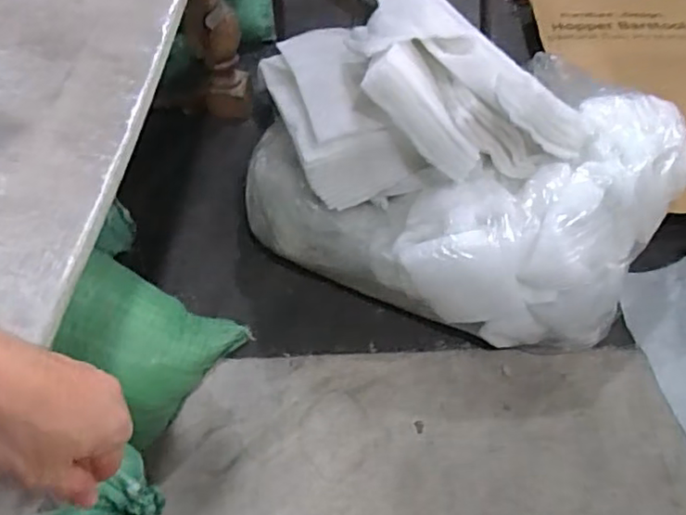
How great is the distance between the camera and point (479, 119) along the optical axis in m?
1.11

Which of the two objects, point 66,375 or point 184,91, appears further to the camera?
point 184,91

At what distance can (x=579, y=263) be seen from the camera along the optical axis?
1.14 metres

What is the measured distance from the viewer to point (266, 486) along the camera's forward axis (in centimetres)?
121.8

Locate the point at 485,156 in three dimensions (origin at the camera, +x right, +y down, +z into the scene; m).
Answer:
(0.282, -0.200, 1.177)

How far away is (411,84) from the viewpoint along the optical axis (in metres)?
1.08

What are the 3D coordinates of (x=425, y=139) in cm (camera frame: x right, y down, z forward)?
(15.3, -21.9, 110.9)

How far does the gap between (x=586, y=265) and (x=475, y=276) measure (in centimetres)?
21.2

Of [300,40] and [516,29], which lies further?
[516,29]

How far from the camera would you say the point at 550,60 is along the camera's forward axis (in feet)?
5.29

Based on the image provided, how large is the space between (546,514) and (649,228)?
0.59 m

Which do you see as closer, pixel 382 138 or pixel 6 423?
pixel 6 423

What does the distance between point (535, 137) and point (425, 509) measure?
0.74m

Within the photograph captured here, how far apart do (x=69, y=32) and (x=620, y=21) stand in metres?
1.64

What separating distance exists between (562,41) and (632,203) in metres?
0.91

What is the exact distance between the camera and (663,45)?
1.73 m

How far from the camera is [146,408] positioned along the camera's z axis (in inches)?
44.92

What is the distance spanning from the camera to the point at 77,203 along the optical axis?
0.68 m

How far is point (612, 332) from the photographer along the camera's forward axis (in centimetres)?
134.9

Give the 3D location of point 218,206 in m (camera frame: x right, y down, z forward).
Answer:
(-0.337, -0.139, 1.639)

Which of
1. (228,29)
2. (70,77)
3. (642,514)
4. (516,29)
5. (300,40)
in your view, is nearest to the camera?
(70,77)

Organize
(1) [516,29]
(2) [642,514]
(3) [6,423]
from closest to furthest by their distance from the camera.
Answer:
(3) [6,423], (2) [642,514], (1) [516,29]

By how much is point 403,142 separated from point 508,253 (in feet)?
0.99
